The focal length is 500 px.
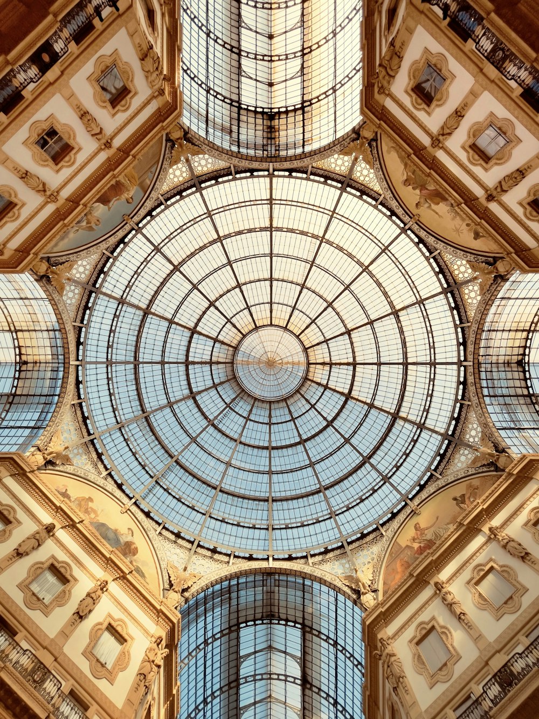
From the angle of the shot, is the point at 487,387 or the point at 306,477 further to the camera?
the point at 306,477

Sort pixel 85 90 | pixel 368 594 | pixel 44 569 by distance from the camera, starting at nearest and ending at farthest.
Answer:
pixel 85 90, pixel 44 569, pixel 368 594

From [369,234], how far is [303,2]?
11.5m

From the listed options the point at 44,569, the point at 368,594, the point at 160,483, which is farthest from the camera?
the point at 160,483

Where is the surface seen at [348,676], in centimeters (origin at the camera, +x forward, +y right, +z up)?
(2645, 419, -1682)

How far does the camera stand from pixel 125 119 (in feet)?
53.4

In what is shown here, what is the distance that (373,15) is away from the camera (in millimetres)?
16609

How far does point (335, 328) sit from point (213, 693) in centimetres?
2211

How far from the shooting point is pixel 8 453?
63.4 feet

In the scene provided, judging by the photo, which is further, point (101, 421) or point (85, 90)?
point (101, 421)

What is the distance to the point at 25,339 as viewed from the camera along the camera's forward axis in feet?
75.8

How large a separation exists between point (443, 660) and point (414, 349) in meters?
14.1

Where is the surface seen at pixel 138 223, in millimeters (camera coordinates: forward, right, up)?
(22453, -5907, 6101)

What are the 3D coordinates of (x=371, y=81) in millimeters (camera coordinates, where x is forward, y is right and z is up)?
(16719, 3423, 9330)

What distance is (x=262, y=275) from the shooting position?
2798cm

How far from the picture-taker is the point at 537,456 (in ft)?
63.0

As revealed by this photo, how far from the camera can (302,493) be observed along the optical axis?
2911 cm

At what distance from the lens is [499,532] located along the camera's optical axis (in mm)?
18469

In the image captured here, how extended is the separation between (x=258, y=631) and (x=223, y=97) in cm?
2839

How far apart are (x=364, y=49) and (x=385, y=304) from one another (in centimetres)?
1246

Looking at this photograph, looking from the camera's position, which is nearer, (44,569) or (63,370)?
(44,569)

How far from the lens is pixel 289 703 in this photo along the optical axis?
103 ft

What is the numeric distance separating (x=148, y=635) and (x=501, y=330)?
20008 mm
